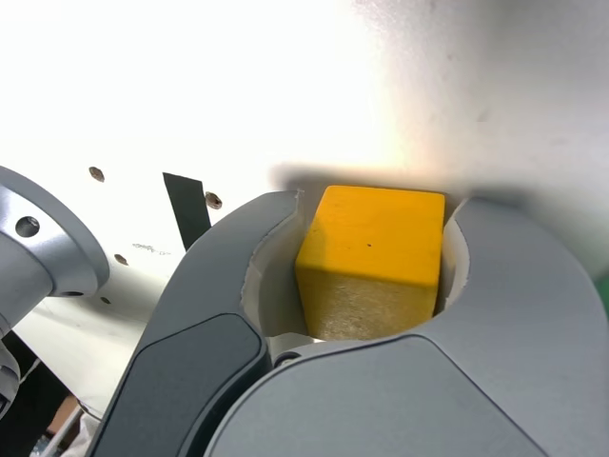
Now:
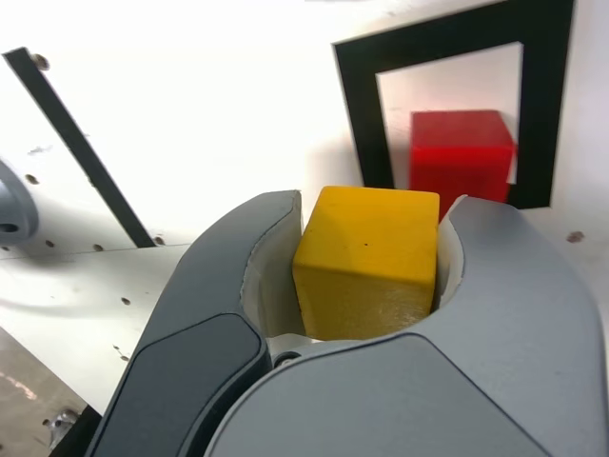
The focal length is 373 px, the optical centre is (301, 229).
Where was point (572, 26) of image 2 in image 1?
out of view
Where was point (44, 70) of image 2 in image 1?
[210, 207]
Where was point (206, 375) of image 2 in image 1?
on the gripper
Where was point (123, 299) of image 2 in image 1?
hidden
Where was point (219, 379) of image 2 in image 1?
on the gripper
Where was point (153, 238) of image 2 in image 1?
hidden
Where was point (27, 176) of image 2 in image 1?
[115, 254]
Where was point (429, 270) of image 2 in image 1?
moved
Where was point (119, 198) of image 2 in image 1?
hidden
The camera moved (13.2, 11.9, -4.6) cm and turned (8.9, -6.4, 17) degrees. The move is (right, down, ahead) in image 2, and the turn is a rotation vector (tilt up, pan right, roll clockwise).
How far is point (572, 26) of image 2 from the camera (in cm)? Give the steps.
In image 1: out of view, so can't triangulate
Depth by eye ≈ 15.0 cm
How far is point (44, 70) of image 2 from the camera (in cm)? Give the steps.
In image 1: (210, 207)
Lens distortion: small
Without the rotation = (210, 207) rotated by (-8.9, 6.4, -17) degrees = (258, 285)
Parallax in y = 285 - 70 = 215 px
Pixels from centre = 285 - 229 = 56 px
Depth = (focal length × move down - pixels from centre × move ahead) / parallax = (373 × 11.9 - 56 × (-4.6)) / 215 = (4438.7 - (-257.6)) / 215 = 4696.3 / 215 = 21.8 cm
